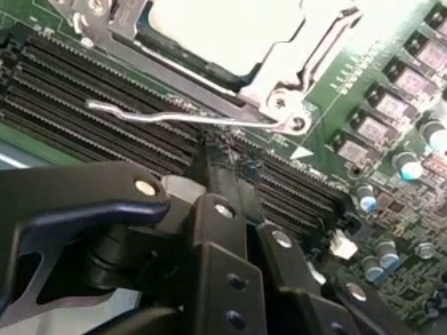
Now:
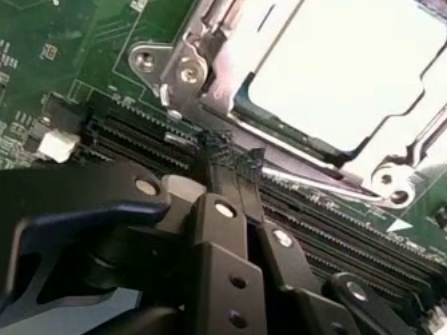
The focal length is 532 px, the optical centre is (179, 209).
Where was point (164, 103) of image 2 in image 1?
[77, 31]
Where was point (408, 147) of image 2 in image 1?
[298, 74]
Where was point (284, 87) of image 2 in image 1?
[180, 14]
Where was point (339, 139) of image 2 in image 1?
[235, 66]
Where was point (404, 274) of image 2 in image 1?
[310, 200]
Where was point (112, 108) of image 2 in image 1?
[32, 36]
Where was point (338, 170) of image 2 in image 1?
[237, 95]
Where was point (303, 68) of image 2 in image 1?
out of view
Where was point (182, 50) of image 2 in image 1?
out of view
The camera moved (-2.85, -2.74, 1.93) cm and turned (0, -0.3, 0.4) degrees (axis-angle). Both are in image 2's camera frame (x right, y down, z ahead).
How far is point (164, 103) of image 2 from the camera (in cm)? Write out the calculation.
Same point in image 1: (77, 31)
Lens distortion: small
Corrected for the turn = (77, 31) rotated by (0, 0.3, -0.4) degrees = (79, 32)
Shift in x = 79 - 164 = -85 px
Pixels from centre = 79 - 179 = -100 px
Depth = (focal length × move right - pixels from centre × move ahead) / shift = (532 × (-2.85) - (-100) × 1.93) / (-85) = (-1516.2 - (-193)) / (-85) = -1323.2 / (-85) = 15.6 cm
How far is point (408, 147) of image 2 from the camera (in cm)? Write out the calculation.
Same point in image 1: (298, 74)
Lens distortion: small
Corrected for the turn = (298, 74) rotated by (0, 0.3, -0.4) degrees = (300, 73)
Shift in x = 300 - 408 = -108 px
Pixels from centre = 300 - 179 = 121 px
Depth = (focal length × move right - pixels from centre × move ahead) / shift = (532 × (-2.85) - 121 × 1.93) / (-108) = (-1516.2 - 233.53) / (-108) = -1749.73 / (-108) = 16.2 cm
